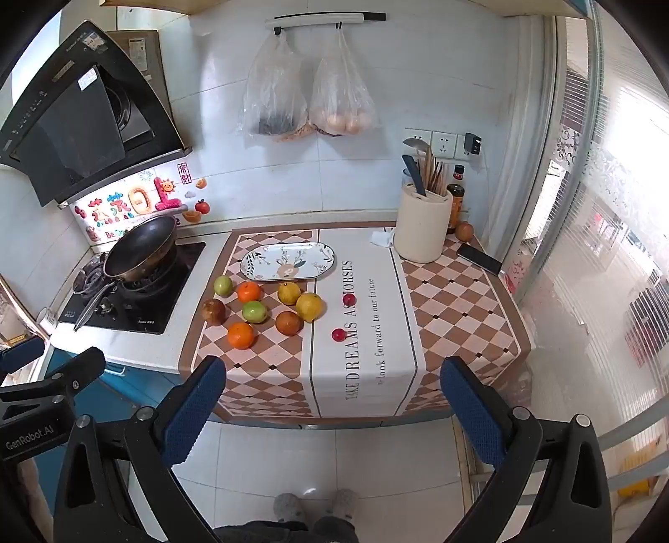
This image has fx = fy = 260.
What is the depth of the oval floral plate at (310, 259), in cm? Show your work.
True span: about 27.9 cm
Edge pixels: (240, 264), (333, 259)
Span in pixels = sqrt((333 - 240)^2 + (264 - 259)^2) = 93 px
Depth = focal length * true span / span in pixels = 260 * 27.9 / 93 = 78.0 cm
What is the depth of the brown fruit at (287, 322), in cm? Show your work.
True span: about 6.0 cm
Edge pixels: (276, 317), (300, 329)
Span in pixels = sqrt((300 - 276)^2 + (329 - 317)^2) = 27 px
Depth = focal length * true span / span in pixels = 260 * 6.0 / 27 = 57.8 cm
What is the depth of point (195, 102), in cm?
55.6
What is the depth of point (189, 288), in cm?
71.0
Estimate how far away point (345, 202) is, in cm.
85.7
